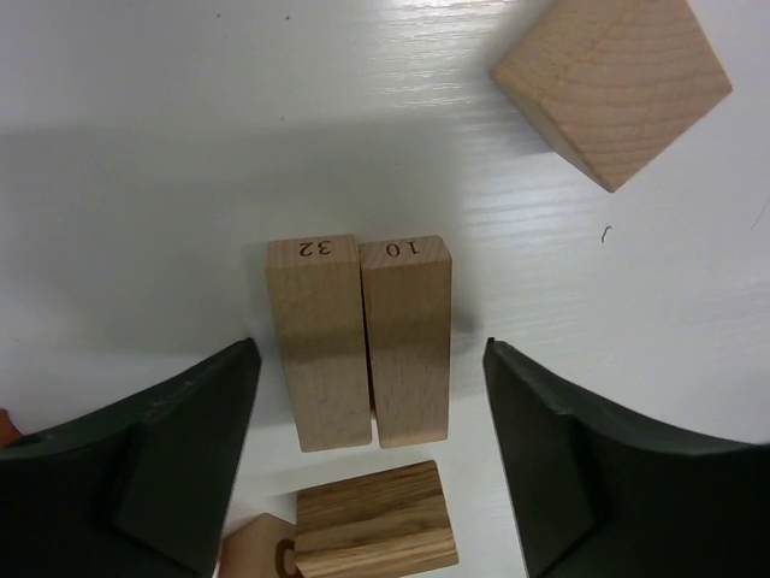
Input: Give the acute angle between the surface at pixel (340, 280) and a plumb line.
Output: 85 deg.
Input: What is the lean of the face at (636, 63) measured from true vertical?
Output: 88 deg.
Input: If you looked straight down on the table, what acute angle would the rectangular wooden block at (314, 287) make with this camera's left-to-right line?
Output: 88 deg.
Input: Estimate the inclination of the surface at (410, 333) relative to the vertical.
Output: 89 deg.
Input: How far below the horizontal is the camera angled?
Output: 56 deg.
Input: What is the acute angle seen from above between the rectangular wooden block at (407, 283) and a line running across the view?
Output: 87 deg.
